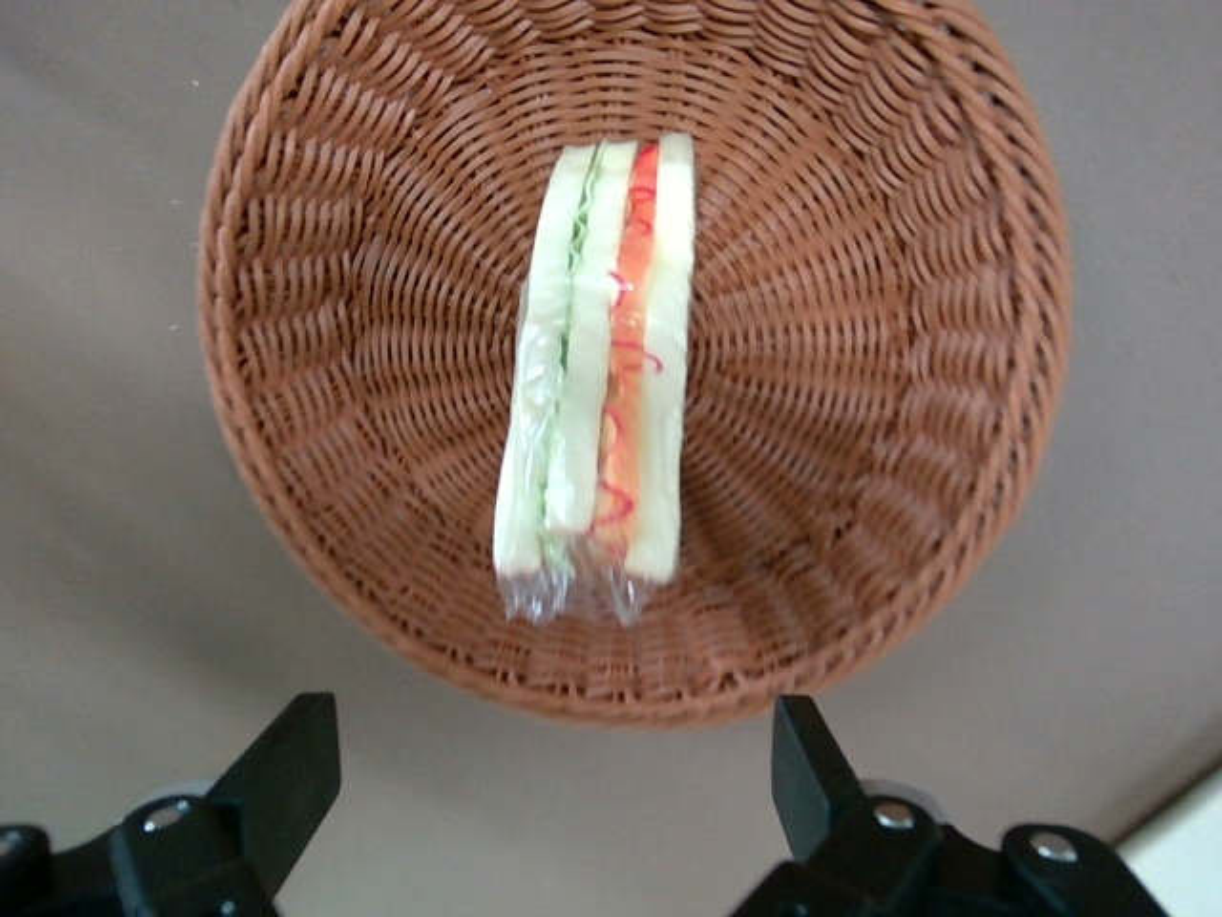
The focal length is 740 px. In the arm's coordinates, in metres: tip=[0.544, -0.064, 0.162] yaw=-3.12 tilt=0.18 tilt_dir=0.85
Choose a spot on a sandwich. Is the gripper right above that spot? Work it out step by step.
Sandwich: at (594, 363)
Where the gripper would land: (587, 619)
Offset right in the picture ≈ -0.001 m
Offset up in the picture ≈ 0.065 m
Picture right, in the arm's axes = (cos(yaw), sin(yaw)) = (cos(-3.12), sin(-3.12)) = (-1.000, -0.022)
Picture up, in the arm's axes = (-sin(yaw), cos(yaw)) = (0.022, -1.000)
Move = offset right * picture right + offset up * picture up = -0.001 * (-1.000, -0.022) + 0.065 * (0.022, -1.000) = (0.002, -0.065) m
Goal = tip + move = (0.544, -0.064) + (0.002, -0.065) = (0.546, -0.129) m
Distance to move = sqrt(0.002^2 + (-0.065)^2) = 0.065 m
Lined up (within 0.02 m)? 0.065 >= 0.02, so no
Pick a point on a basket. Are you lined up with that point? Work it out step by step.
Basket: at (877, 384)
Where the gripper would land: (587, 619)
Offset right in the picture ≈ 0.095 m
Offset up in the picture ≈ 0.045 m
Picture right, in the arm's axes = (cos(yaw), sin(yaw)) = (cos(-3.12), sin(-3.12)) = (-1.000, -0.022)
Picture up, in the arm's axes = (-sin(yaw), cos(yaw)) = (0.022, -1.000)
Move = offset right * picture right + offset up * picture up = 0.095 * (-1.000, -0.022) + 0.045 * (0.022, -1.000) = (-0.094, -0.047) m
Goal = tip + move = (0.544, -0.064) + (-0.094, -0.047) = (0.450, -0.111) m
Distance to move = sqrt((-0.094)^2 + (-0.047)^2) = 0.105 m
Lined up (within 0.02 m)? 0.105 >= 0.02, so no
